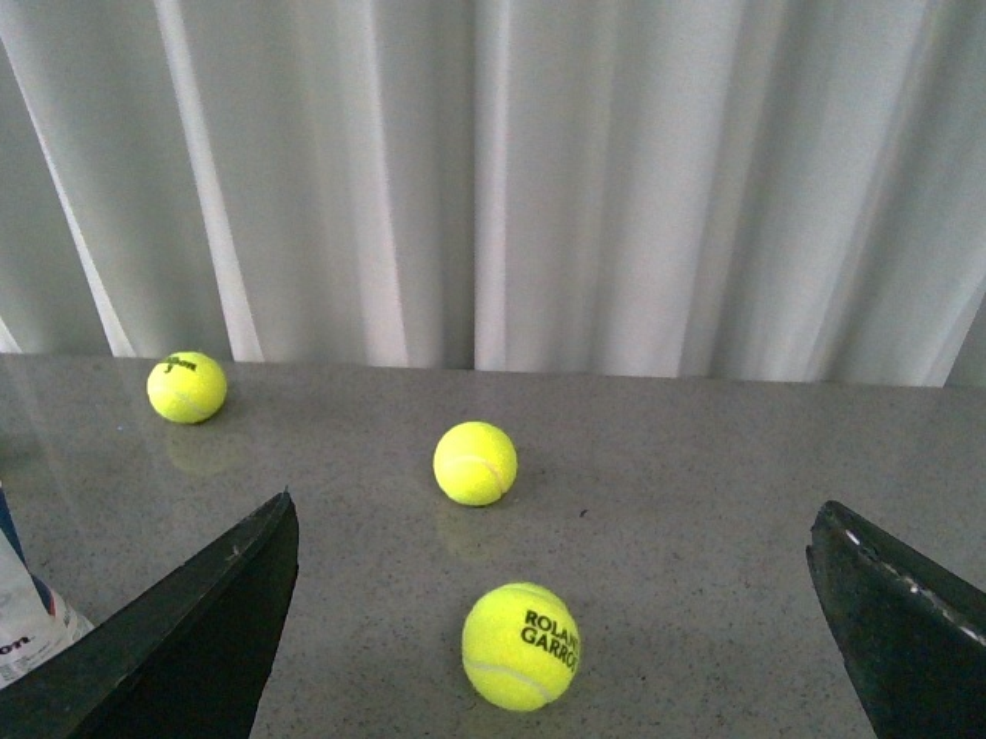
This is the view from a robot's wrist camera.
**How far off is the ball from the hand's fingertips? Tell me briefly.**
Around 259 mm to the ball.

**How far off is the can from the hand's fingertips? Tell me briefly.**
Around 321 mm to the can.

